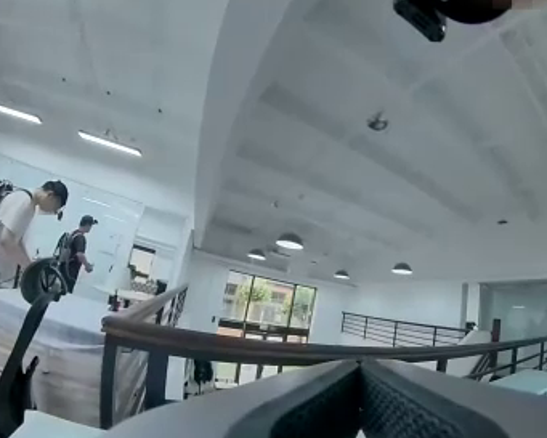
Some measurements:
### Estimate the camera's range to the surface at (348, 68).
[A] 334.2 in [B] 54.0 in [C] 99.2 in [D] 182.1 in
C

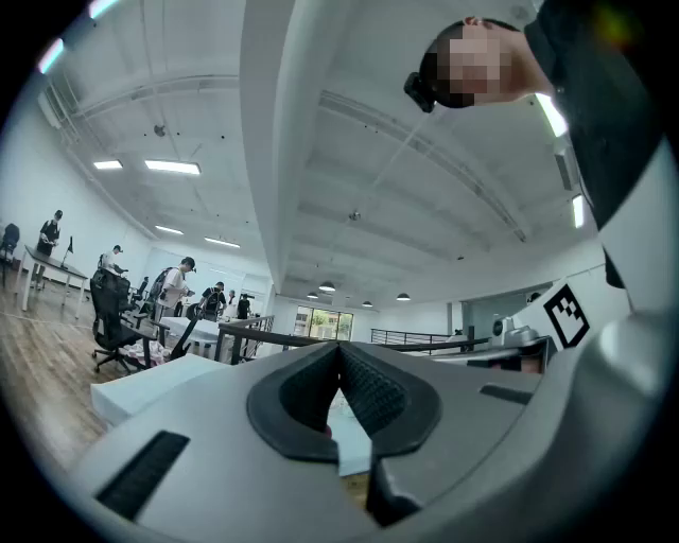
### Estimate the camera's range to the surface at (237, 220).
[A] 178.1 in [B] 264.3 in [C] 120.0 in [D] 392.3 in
A

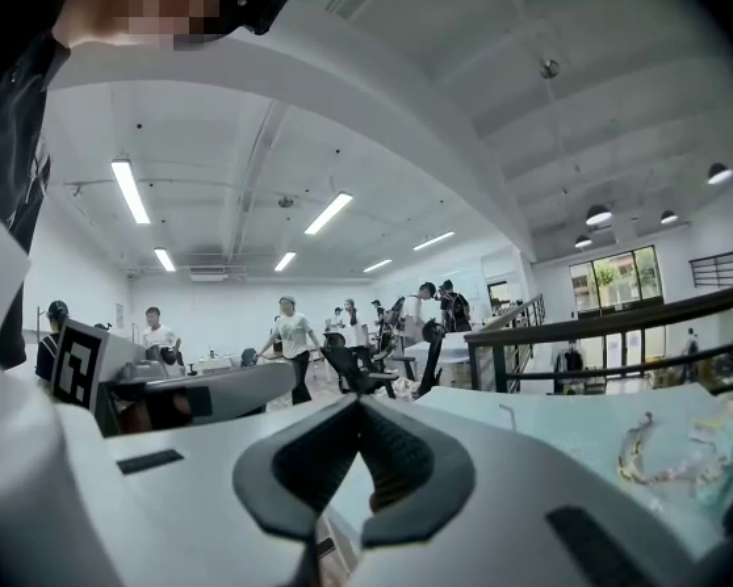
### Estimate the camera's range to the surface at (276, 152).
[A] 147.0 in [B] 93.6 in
B

